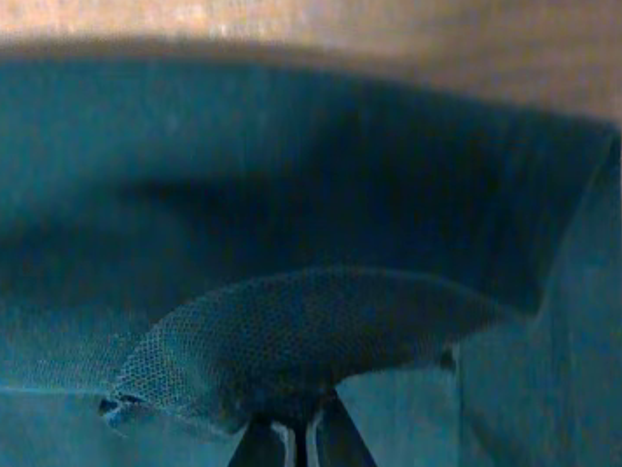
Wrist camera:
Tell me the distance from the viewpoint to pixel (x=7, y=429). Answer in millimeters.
192 mm.
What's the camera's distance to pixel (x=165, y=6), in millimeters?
164 mm.
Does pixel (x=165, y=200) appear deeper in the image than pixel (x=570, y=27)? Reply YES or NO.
YES.
